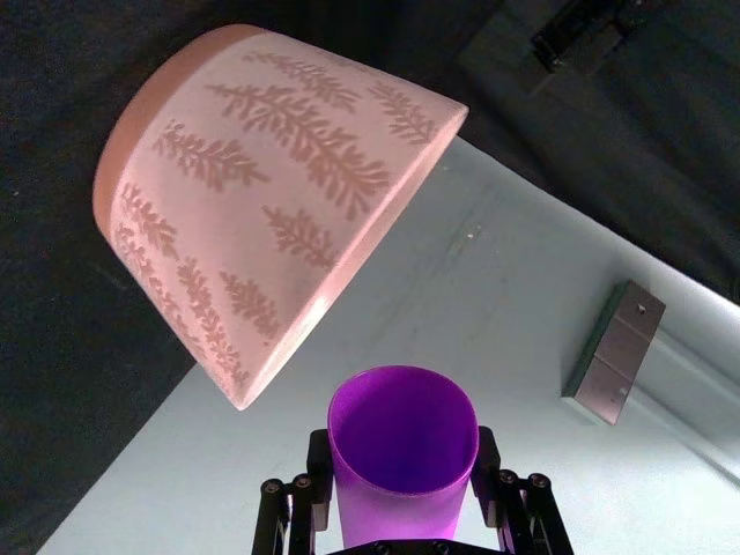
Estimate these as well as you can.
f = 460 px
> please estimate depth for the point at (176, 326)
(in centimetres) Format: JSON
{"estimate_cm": 14.3}
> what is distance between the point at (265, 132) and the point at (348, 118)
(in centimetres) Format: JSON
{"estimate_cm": 2.2}
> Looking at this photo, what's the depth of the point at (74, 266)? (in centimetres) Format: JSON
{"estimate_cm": 16.0}
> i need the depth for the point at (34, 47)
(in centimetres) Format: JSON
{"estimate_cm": 9.6}
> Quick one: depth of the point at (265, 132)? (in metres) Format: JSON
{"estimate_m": 0.116}
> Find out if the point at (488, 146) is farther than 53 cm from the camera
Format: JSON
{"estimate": true}
